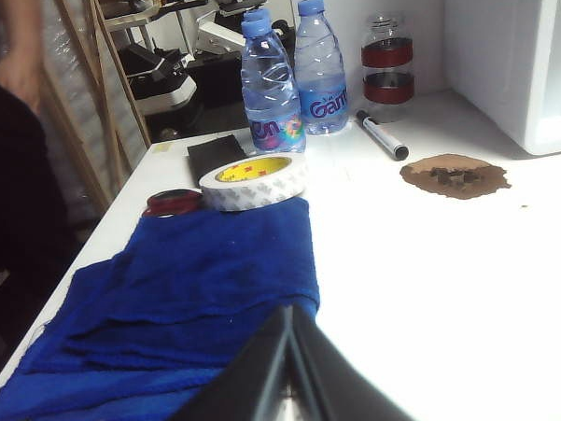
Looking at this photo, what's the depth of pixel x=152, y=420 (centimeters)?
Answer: I'd say 28.0 centimeters.
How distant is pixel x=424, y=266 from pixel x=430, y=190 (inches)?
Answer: They're about 4.4 inches apart.
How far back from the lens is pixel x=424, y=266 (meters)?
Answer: It's roughly 0.335 meters from the lens.
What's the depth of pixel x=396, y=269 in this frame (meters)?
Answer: Roughly 0.339 meters from the viewpoint.
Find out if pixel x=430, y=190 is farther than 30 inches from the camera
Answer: no
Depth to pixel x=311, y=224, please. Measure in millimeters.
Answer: About 413 millimeters.
